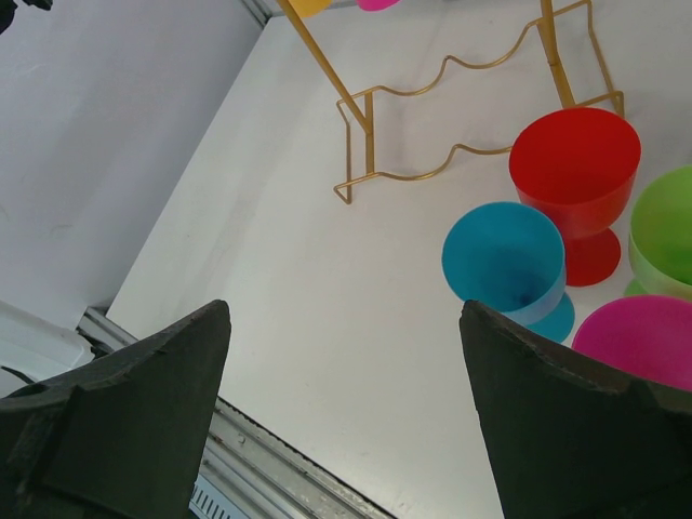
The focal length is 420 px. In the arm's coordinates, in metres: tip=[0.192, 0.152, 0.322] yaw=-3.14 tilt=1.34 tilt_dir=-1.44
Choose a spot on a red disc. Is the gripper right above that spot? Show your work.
Red disc: at (591, 260)
Going straight down, the gripper lands at: (504, 394)
Gap right in the picture ≈ 0.101 m
Gap up in the picture ≈ 0.122 m
Picture right, in the arm's axes = (cos(yaw), sin(yaw)) = (cos(-3.14), sin(-3.14)) = (-1.000, -0.002)
Picture up, in the arm's axes = (-sin(yaw), cos(yaw)) = (0.002, -1.000)
Move = gap right · picture right + gap up · picture up = 0.101 · (-1.000, -0.002) + 0.122 · (0.002, -1.000) = (-0.101, -0.122) m
Goal = tip + move = (0.192, 0.152) + (-0.101, -0.122) = (0.091, 0.030) m
Distance to move = √((-0.101)² + (-0.122)²) = 0.158 m
Lined up (within 0.02 m)? 0.158 ≥ 0.02, so no
